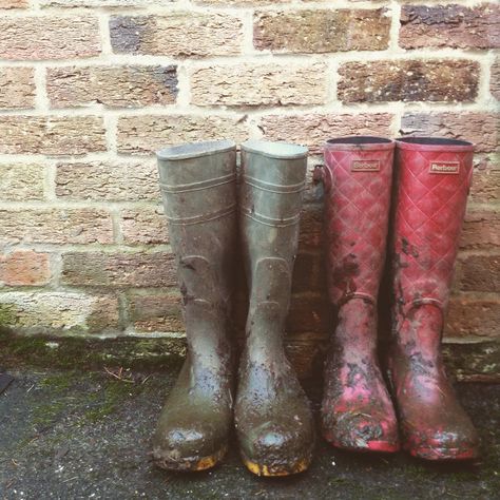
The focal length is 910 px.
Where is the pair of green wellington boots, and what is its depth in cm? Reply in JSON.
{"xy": [210, 305], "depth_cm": 127.9}
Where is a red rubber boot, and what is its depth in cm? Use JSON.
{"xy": [427, 292], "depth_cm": 128.5}
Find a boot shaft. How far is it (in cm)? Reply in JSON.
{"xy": [428, 217], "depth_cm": 127.0}
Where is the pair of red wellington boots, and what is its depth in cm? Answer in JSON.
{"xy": [410, 288], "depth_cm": 129.4}
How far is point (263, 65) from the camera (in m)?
1.337
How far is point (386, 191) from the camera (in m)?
1.283
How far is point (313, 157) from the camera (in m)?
1.373
